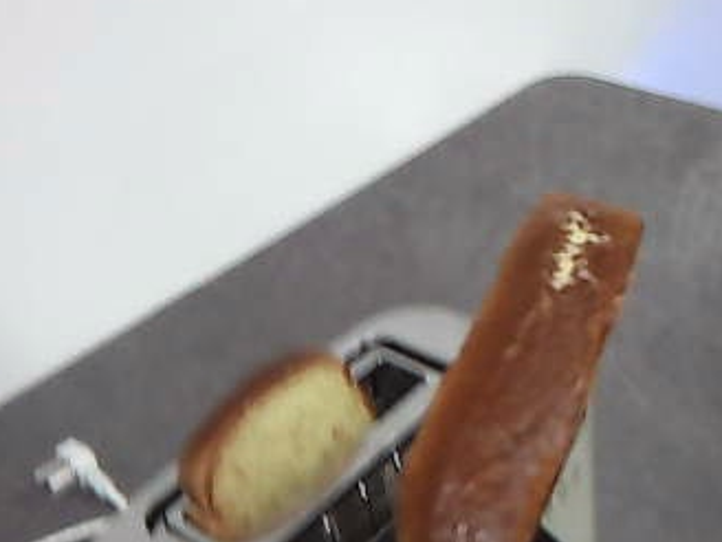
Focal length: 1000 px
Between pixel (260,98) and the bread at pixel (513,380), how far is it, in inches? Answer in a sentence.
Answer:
The real-world distance between the bread at pixel (513,380) and pixel (260,98) is approximately 34.3in.
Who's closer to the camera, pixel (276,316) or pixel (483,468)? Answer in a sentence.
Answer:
In this photo, of pixel (276,316) and pixel (483,468), the one closer to the camera is pixel (483,468).
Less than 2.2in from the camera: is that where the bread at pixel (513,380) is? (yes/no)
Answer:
No
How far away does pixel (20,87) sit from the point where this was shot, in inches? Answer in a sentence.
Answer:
The distance between the lens and pixel (20,87) is 31.4in.
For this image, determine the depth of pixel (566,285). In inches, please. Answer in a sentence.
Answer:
The depth of pixel (566,285) is 4.5in.
